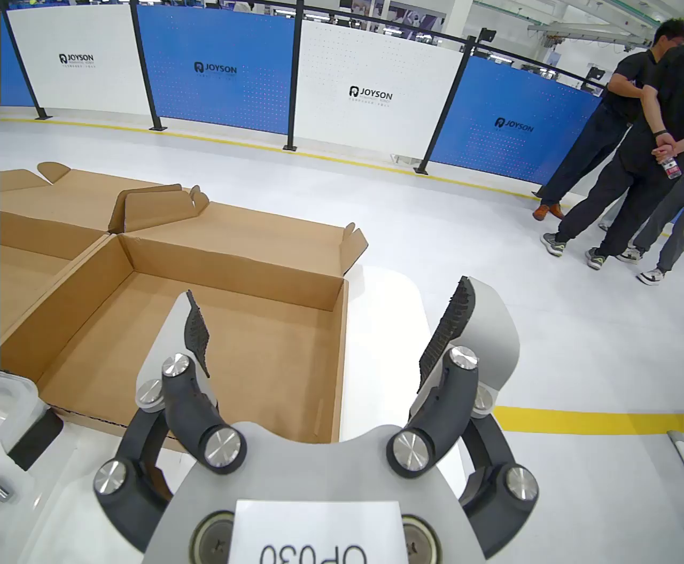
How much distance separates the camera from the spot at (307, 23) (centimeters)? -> 202.4 cm
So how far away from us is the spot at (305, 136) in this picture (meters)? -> 2.654 m
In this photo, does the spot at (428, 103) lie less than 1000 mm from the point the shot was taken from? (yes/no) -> no
